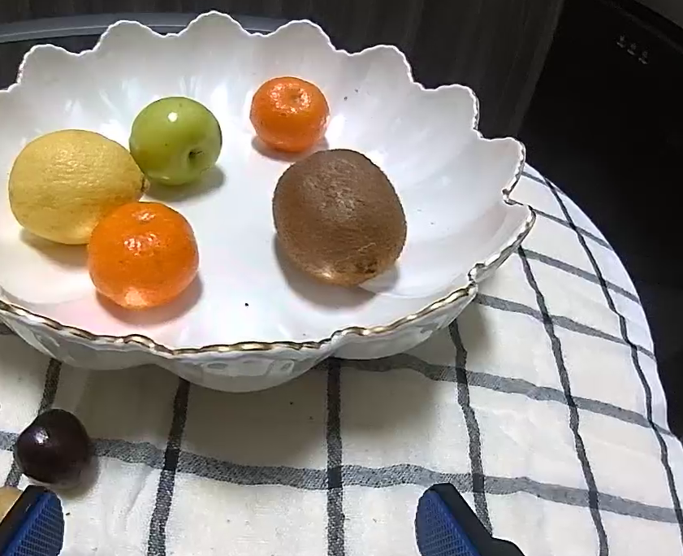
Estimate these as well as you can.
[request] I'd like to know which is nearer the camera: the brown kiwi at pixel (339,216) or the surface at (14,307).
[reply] The surface at (14,307)
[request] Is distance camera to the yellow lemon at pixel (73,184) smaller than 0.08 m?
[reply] No
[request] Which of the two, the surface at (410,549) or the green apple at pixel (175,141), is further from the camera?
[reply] The green apple at pixel (175,141)
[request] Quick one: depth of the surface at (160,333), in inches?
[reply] About 7.5 in
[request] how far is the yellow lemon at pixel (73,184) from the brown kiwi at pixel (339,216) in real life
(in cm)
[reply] About 11.1 cm
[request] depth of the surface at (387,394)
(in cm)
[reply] About 20.4 cm
